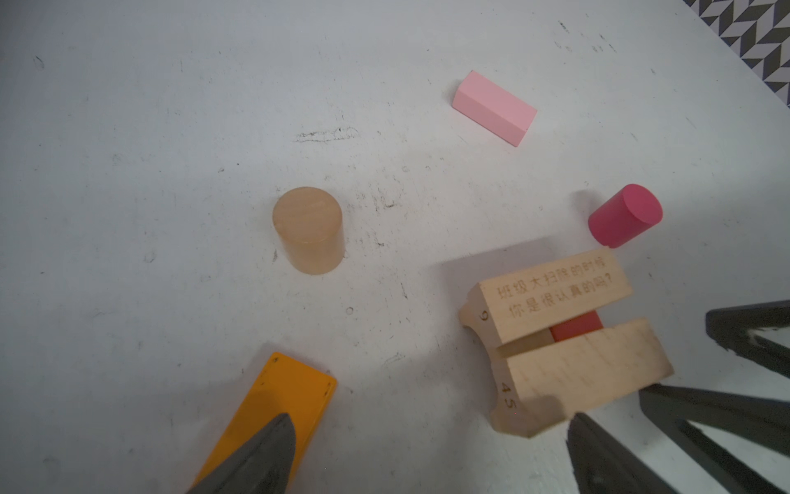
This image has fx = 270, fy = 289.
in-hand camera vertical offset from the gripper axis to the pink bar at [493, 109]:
up by 9.7cm
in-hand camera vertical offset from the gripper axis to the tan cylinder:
up by 4.9cm
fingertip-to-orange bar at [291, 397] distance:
5.3cm
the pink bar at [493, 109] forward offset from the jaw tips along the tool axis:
17.8cm
